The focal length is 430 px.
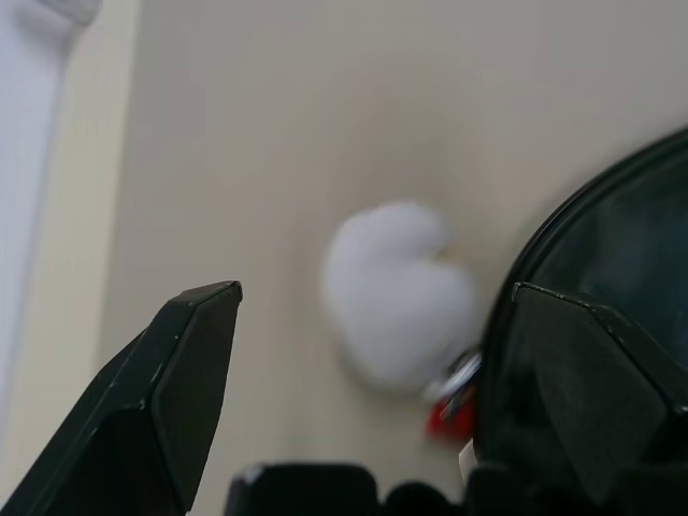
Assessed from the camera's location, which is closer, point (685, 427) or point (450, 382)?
point (685, 427)

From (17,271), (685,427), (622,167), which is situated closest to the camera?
(685,427)

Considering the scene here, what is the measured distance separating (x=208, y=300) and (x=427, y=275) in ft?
0.310

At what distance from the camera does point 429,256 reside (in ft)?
0.518

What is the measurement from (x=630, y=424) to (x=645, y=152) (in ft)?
0.309

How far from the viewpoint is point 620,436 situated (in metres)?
0.067

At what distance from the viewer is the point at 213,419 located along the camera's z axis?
7.9 cm

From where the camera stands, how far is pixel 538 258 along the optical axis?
0.138 meters

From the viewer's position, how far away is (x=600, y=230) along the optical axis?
0.424 ft

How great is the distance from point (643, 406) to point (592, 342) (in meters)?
0.014

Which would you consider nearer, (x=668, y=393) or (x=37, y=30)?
(x=668, y=393)

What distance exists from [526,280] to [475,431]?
5.3 cm

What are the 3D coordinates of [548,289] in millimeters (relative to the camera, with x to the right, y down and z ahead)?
(45, 7, 93)

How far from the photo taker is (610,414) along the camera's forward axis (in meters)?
0.070

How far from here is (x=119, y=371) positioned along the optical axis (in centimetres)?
6.3

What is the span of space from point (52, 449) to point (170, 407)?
1.5 cm

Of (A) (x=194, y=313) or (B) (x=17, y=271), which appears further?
(B) (x=17, y=271)

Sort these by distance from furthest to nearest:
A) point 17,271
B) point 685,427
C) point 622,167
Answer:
1. point 17,271
2. point 622,167
3. point 685,427

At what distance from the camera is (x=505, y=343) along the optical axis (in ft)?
0.451

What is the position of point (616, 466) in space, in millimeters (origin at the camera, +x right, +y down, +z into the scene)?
(44, 34, 68)

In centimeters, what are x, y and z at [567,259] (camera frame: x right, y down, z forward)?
(7.0, 0.0, 13.3)

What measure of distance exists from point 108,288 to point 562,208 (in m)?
0.313

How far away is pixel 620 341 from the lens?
0.229 feet
